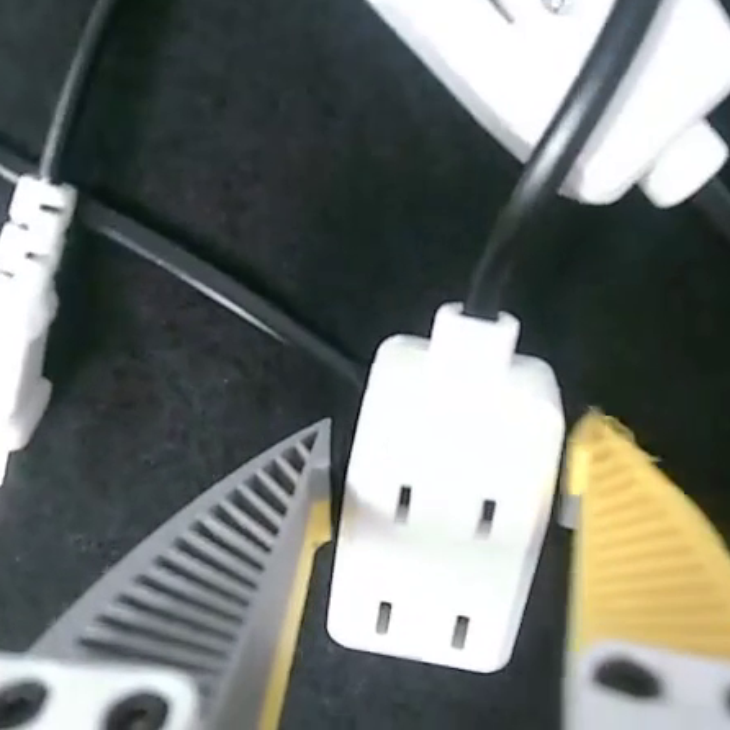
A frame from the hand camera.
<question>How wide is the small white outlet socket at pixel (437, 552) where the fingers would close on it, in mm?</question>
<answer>~29 mm.</answer>
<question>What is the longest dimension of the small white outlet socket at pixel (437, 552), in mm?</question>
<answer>~52 mm.</answer>
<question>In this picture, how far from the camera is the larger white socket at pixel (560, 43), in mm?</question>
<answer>~93 mm.</answer>
